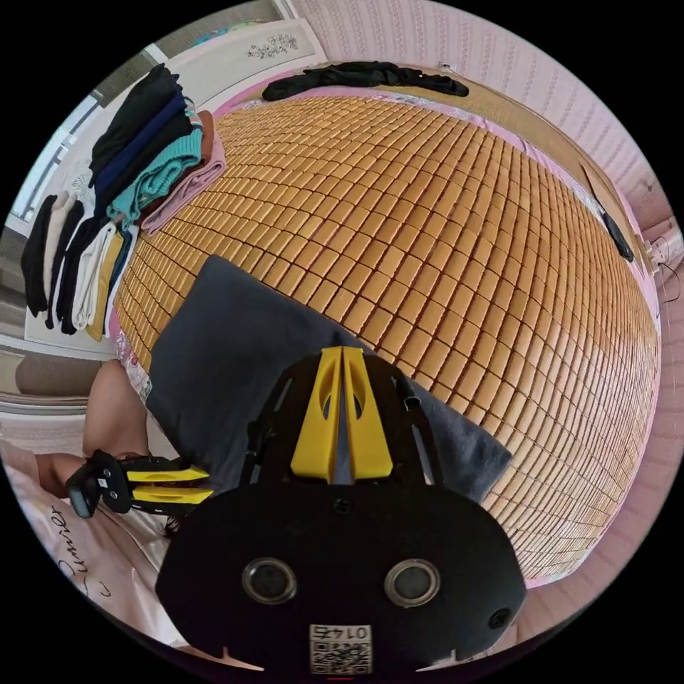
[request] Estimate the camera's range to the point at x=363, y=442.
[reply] around 6.6 centimeters
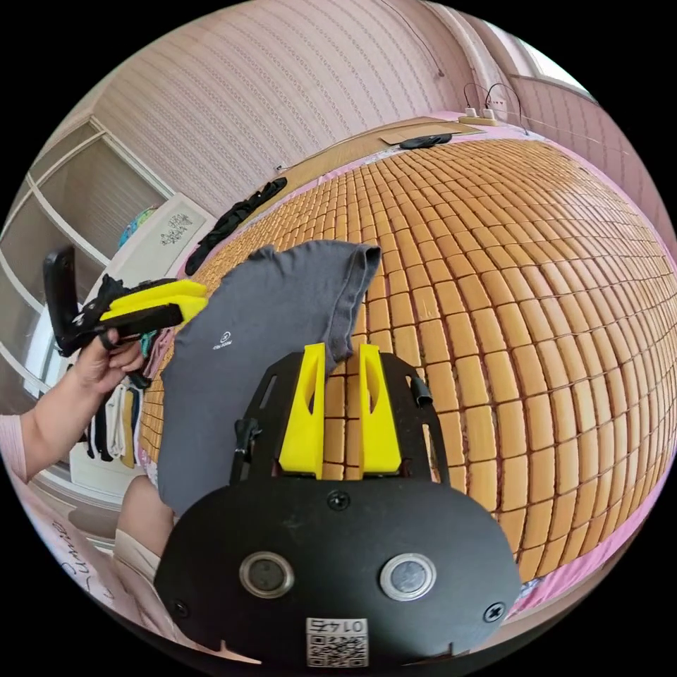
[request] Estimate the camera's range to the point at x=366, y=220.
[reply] around 27.4 centimeters
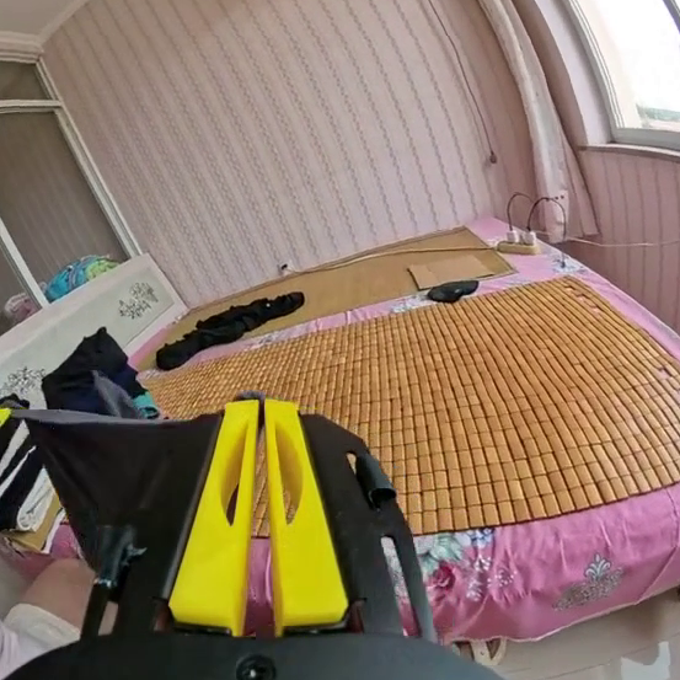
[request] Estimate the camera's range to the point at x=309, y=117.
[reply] around 175.9 centimeters
